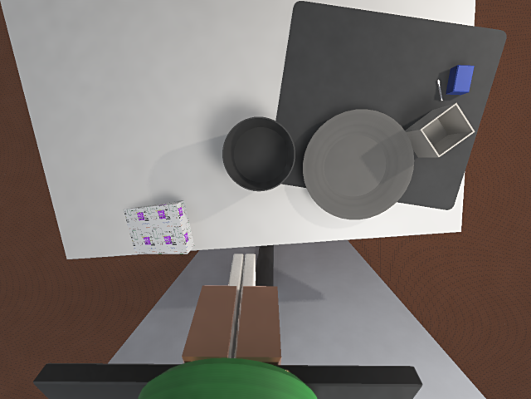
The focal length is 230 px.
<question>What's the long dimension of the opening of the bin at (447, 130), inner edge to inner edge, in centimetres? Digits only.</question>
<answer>6.7</answer>
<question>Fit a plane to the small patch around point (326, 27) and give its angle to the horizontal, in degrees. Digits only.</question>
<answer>0</answer>
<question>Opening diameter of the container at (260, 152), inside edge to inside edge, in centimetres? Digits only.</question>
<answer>13.2</answer>
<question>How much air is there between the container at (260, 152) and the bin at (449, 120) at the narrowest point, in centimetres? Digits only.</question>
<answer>22.6</answer>
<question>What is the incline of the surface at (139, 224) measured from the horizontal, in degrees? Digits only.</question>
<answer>17</answer>
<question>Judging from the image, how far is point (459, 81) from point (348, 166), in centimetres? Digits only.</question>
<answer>24.8</answer>
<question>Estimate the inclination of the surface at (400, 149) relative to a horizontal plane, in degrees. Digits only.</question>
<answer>21</answer>
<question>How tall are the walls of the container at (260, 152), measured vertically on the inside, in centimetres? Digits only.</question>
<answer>6.4</answer>
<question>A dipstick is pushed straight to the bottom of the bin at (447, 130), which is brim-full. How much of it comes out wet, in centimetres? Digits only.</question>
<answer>5.9</answer>
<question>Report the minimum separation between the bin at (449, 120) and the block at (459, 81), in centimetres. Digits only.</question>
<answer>3.5</answer>
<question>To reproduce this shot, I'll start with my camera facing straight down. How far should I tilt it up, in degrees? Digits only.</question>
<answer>11</answer>
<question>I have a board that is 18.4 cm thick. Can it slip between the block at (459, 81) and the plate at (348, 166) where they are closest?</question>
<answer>no</answer>
